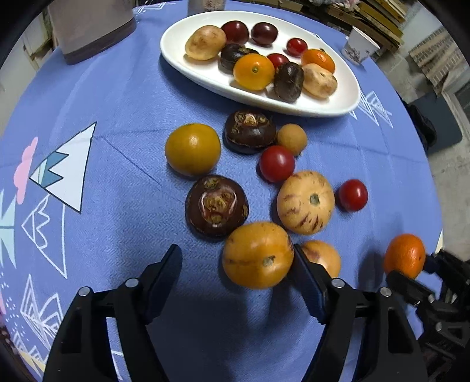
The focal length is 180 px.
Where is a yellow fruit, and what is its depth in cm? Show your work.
Position in the image: (193, 149)
Edge pixels: (164, 149), (221, 149)
Size in the image = 221 - 164 = 57 px
Real size ≈ 3.6 cm
Depth = focal length * real size / size in the image = 180 * 3.6 / 57 = 11.4 cm
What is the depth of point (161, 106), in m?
0.141
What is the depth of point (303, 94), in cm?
16.7
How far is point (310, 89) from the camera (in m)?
0.157
